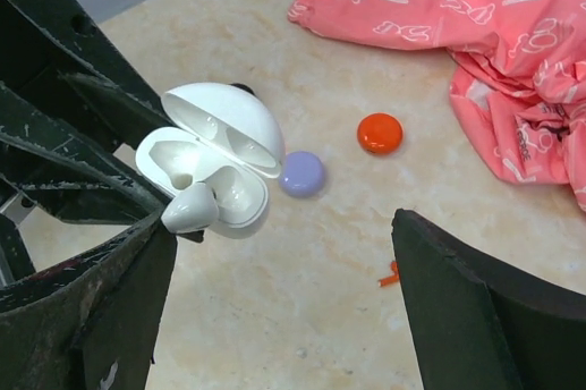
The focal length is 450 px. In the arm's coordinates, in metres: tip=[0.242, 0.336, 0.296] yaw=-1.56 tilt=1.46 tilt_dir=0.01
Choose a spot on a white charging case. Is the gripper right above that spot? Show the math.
White charging case: pixel (224, 146)
Spot straight below the gripper: (304, 360)
Offset right in the image ≈ -0.020 m
Offset up in the image ≈ 0.017 m
Image right, in the arm's axes = (cos(yaw), sin(yaw)) = (cos(-1.56), sin(-1.56)) = (0.011, -1.000)
Image up, in the arm's axes = (-sin(yaw), cos(yaw)) = (1.000, 0.011)
Move = offset right · image right + offset up · image up = -0.020 · (0.011, -1.000) + 0.017 · (1.000, 0.011) = (0.017, 0.020) m
Goal = tip + move = (0.242, 0.336) + (0.017, 0.020) = (0.259, 0.356) m
Distance to move = √(0.017² + 0.020²) = 0.026 m
Lined up (within 0.02 m)? 0.026 ≥ 0.02, so no
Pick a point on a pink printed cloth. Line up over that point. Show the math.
Pink printed cloth: pixel (557, 82)
Spot straight below the gripper: (304, 360)
Offset right in the image ≈ 0.247 m
Offset up in the image ≈ 0.226 m
Image right, in the arm's axes = (cos(yaw), sin(yaw)) = (cos(-1.56), sin(-1.56)) = (0.011, -1.000)
Image up, in the arm's axes = (-sin(yaw), cos(yaw)) = (1.000, 0.011)
Move = offset right · image right + offset up · image up = 0.247 · (0.011, -1.000) + 0.226 · (1.000, 0.011) = (0.229, -0.245) m
Goal = tip + move = (0.242, 0.336) + (0.229, -0.245) = (0.471, 0.091) m
Distance to move = √(0.229² + (-0.245)²) = 0.335 m
Lined up to begin with (within 0.02 m)? 0.335 ≥ 0.02, so no
